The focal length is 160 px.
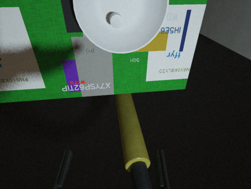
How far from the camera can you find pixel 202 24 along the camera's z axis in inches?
35.23

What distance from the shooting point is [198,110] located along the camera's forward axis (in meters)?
1.83

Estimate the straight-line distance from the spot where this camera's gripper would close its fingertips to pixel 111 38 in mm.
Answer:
249

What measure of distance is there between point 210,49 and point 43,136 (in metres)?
1.85

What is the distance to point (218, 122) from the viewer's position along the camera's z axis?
1.99 meters

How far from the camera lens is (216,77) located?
1.60 meters

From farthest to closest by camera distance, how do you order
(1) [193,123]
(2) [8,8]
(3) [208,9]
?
1. (1) [193,123]
2. (3) [208,9]
3. (2) [8,8]

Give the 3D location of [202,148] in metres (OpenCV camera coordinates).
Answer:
(1.072, 0.754, 2.268)

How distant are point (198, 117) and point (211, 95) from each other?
315 millimetres

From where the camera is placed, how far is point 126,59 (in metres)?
0.36

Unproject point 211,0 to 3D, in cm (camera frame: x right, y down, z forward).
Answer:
(42.6, -46.7, 80.7)

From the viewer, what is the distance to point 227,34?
719 millimetres

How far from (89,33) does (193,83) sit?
4.936 feet

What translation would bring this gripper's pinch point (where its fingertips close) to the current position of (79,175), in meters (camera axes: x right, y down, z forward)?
(-0.622, 1.063, 2.121)

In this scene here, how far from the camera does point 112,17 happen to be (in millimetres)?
278

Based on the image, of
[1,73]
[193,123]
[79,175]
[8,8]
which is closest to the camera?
[8,8]

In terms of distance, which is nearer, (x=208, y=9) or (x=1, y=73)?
(x=1, y=73)

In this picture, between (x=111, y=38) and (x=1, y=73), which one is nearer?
(x=111, y=38)

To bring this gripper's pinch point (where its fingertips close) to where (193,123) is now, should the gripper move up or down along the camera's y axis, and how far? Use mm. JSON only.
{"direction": "down", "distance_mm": 297}

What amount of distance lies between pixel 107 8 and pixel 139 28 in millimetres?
69

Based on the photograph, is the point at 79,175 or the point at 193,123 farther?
the point at 79,175

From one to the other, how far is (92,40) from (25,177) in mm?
2485

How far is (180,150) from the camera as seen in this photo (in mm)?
2225

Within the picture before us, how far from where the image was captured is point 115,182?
97.62 inches

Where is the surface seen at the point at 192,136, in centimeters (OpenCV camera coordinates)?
(85.4, 54.2, 208.5)

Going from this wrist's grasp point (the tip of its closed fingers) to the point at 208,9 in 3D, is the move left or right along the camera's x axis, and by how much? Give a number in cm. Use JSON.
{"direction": "right", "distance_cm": 43.4}

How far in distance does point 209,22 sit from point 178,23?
2.099 ft
